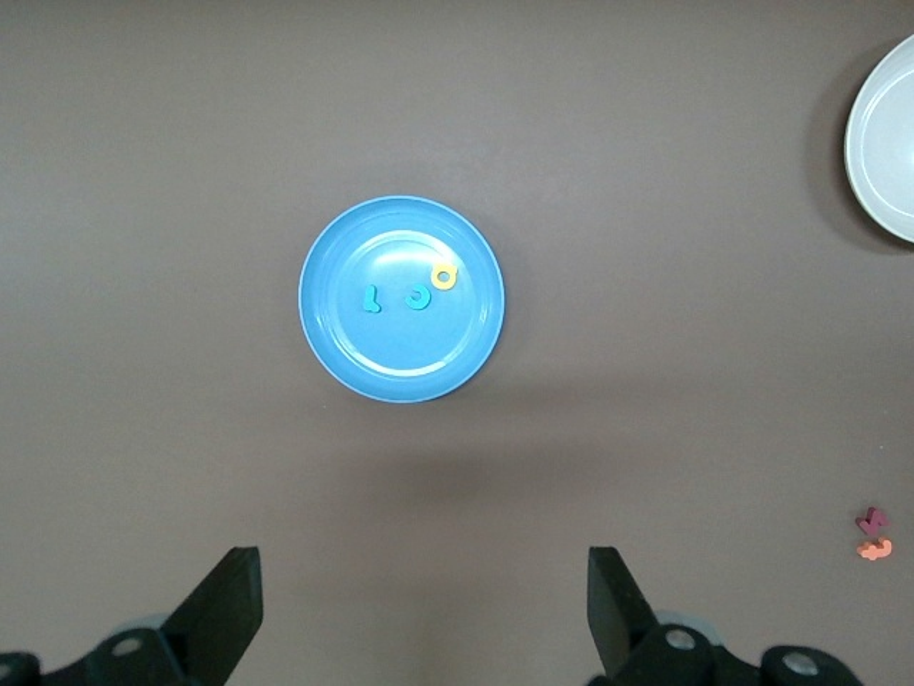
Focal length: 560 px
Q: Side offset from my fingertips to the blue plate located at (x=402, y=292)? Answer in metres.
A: left by 0.049 m
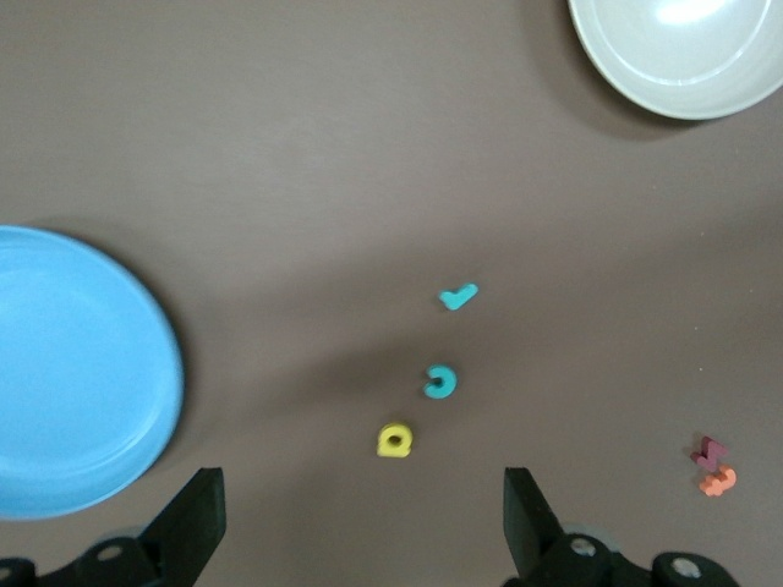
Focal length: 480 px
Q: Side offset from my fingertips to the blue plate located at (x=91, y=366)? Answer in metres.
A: left by 0.200 m
